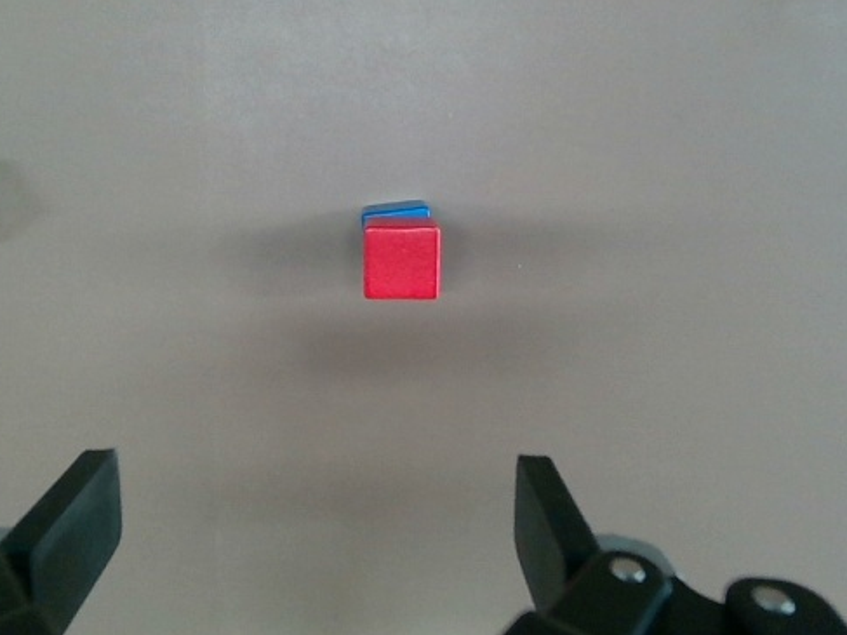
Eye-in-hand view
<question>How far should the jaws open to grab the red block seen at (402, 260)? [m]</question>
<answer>I'd put it at 0.050 m.</answer>
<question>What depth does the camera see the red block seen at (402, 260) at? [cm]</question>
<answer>Maybe 44.3 cm.</answer>
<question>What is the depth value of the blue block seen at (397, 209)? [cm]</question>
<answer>It's roughly 49.4 cm from the lens.</answer>
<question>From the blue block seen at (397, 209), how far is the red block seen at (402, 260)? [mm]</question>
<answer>It comes to 62 mm.</answer>
